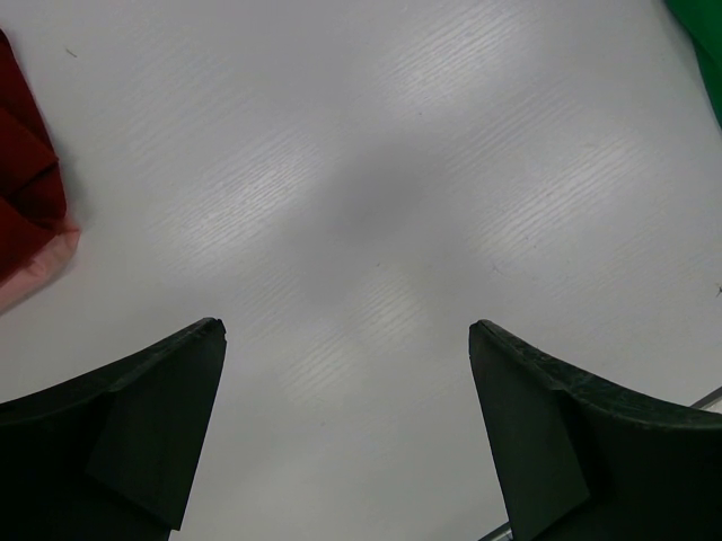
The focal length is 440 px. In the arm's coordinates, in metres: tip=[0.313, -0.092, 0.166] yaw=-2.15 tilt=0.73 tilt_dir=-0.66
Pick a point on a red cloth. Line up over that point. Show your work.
Red cloth: pixel (31, 185)
Spot straight below the gripper: (341, 265)
Error right in the picture ~ -0.178 m
Error up in the picture ~ 0.055 m
Picture right, in the arm's axes = (cos(yaw), sin(yaw)) = (cos(-2.15), sin(-2.15)) = (-0.547, -0.837)
Picture up, in the arm's axes = (-sin(yaw), cos(yaw)) = (0.837, -0.547)
Move = error right * picture right + error up * picture up = -0.178 * (-0.547, -0.837) + 0.055 * (0.837, -0.547) = (0.143, 0.119) m
Goal = tip + move = (0.313, -0.092) + (0.143, 0.119) = (0.456, 0.027) m
Distance to move = sqrt(0.143**2 + 0.119**2) = 0.186 m
Already lined up (within 0.02 m)? 0.186 >= 0.02, so no
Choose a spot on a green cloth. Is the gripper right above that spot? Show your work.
Green cloth: pixel (703, 21)
Spot straight below the gripper: (341, 265)
Error right in the picture ~ 0.229 m
Error up in the picture ~ 0.152 m
Picture right, in the arm's axes = (cos(yaw), sin(yaw)) = (cos(-2.15), sin(-2.15)) = (-0.547, -0.837)
Picture up, in the arm's axes = (-sin(yaw), cos(yaw)) = (0.837, -0.547)
Move = error right * picture right + error up * picture up = 0.229 * (-0.547, -0.837) + 0.152 * (0.837, -0.547) = (0.002, -0.275) m
Goal = tip + move = (0.313, -0.092) + (0.002, -0.275) = (0.315, -0.367) m
Distance to move = sqrt(0.002**2 + (-0.275)**2) = 0.275 m
Lined up (within 0.02 m)? 0.275 >= 0.02, so no
